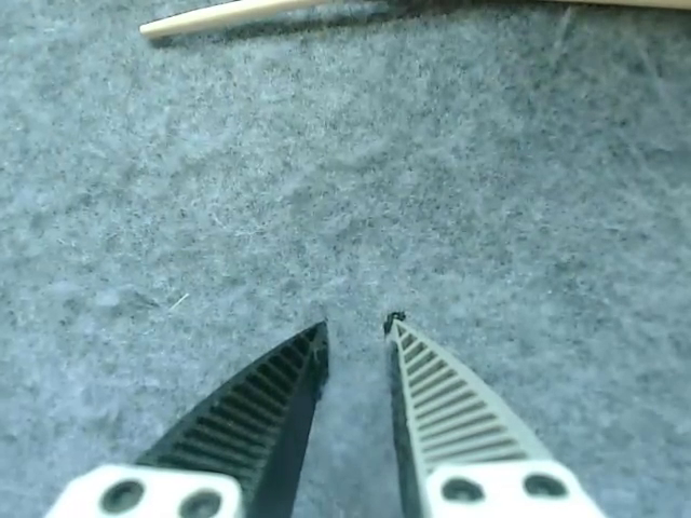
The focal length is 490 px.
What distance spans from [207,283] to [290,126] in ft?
0.17

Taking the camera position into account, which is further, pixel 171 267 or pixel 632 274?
pixel 171 267

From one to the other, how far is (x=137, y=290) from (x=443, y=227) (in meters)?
0.09

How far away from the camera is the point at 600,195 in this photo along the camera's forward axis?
13.0 centimetres

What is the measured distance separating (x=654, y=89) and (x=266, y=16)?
0.11 meters

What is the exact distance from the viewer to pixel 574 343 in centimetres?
12.7

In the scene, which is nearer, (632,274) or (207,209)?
(632,274)

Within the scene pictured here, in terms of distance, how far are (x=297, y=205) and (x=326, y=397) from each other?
0.182ft

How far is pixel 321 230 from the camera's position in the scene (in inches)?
5.56

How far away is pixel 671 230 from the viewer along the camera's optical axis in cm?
12.6

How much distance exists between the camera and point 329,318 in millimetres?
138

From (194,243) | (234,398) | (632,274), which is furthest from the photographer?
(194,243)

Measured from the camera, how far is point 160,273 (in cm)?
14.8

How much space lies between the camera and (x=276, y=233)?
143 mm

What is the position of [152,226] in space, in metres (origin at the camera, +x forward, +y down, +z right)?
(0.150, -0.010, -0.059)

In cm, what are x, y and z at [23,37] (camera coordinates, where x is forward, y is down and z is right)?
(16.4, -7.5, -10.9)

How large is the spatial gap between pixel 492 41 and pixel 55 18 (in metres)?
0.14

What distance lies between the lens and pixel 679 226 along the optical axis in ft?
0.41

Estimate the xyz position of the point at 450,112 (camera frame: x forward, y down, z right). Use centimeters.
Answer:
(13.8, -4.2, 3.0)

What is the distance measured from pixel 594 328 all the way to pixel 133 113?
14.9 centimetres

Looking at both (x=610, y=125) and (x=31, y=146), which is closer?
(x=610, y=125)

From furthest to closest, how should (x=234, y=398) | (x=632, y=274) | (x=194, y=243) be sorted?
(x=194, y=243) → (x=632, y=274) → (x=234, y=398)

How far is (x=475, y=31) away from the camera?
0.14 m
